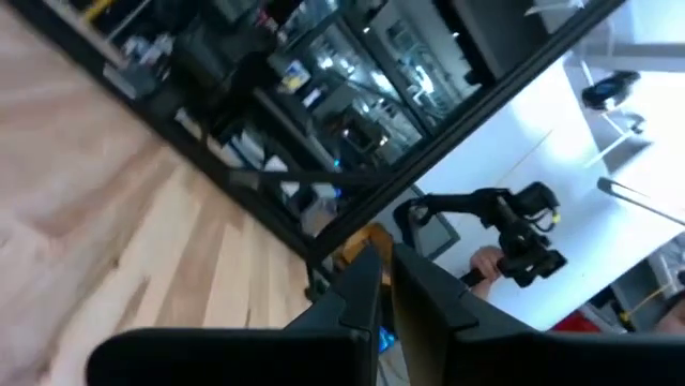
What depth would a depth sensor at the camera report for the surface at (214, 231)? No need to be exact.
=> 47 centimeters
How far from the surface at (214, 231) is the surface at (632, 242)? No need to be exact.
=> 321 centimeters
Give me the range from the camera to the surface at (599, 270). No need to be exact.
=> 267 centimeters
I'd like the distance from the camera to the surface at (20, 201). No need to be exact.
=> 26 centimeters
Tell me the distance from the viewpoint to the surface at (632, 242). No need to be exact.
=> 262 centimeters
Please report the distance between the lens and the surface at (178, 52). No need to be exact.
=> 50 centimeters
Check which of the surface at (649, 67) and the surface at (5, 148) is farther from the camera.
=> the surface at (649, 67)
